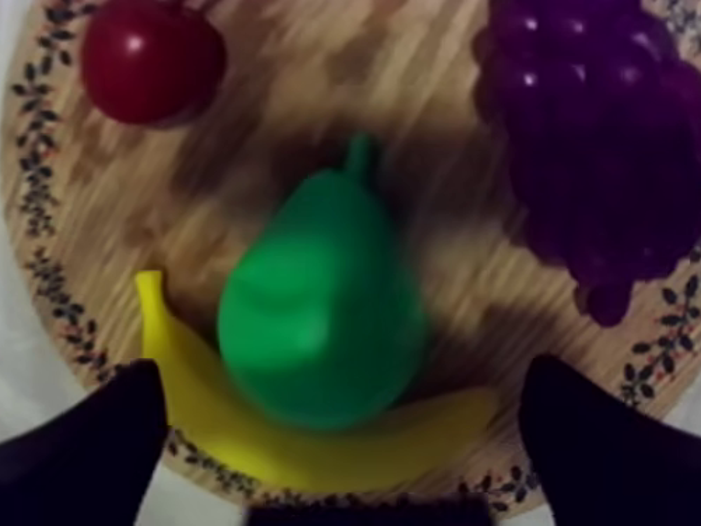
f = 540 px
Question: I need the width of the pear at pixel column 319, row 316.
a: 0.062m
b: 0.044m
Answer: a: 0.062m

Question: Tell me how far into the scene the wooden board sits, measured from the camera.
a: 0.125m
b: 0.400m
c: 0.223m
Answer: c: 0.223m

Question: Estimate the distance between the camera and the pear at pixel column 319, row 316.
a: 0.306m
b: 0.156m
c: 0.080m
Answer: b: 0.156m

